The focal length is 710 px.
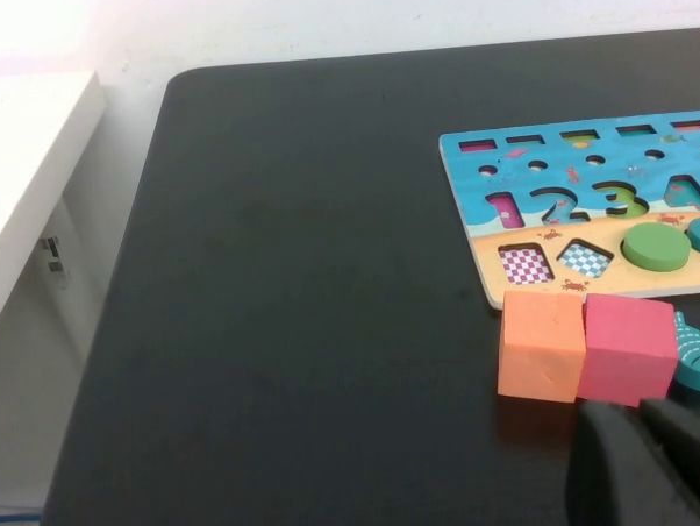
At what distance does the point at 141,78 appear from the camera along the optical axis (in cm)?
66.6

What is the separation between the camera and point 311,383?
0.356 metres

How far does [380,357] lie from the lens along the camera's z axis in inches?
14.51

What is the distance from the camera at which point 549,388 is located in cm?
33.8

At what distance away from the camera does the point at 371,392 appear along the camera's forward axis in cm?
35.0

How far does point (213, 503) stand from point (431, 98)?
0.398m

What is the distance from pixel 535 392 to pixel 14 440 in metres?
0.613

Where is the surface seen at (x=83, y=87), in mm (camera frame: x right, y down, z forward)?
(-227, -149, 611)

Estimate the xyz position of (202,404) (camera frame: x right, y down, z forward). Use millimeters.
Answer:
(-72, 69, 348)

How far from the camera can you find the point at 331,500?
30.4cm

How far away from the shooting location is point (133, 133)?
699 mm

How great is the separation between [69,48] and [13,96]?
2.83 inches

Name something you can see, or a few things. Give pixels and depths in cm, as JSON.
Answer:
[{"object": "orange cube", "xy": [541, 343], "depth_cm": 32.5}]

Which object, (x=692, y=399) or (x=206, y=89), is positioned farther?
(x=206, y=89)

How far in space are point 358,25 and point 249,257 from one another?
0.315m

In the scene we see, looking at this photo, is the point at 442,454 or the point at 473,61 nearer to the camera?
the point at 442,454

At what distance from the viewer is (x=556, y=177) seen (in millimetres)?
491

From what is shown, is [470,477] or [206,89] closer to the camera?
[470,477]
